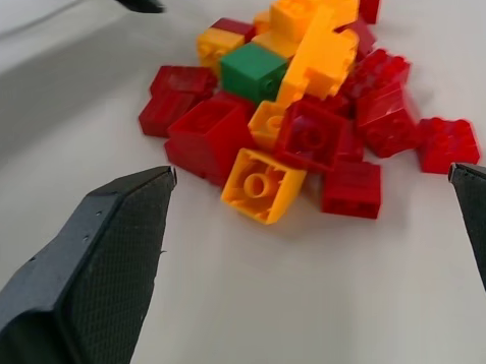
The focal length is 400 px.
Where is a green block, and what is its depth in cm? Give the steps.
Location: (253, 70)
Edge pixels: (241, 95), (262, 48)
Apparent size = √((262 − 241)² + (95 − 48)²) = 51 px
Physical size ≈ 3.5 cm
Depth = focal length × physical size / apparent size = 400 × 3.5 / 51 = 27.5 cm
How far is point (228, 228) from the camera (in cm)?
20.7
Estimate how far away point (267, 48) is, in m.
0.27
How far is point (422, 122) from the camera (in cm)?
24.2
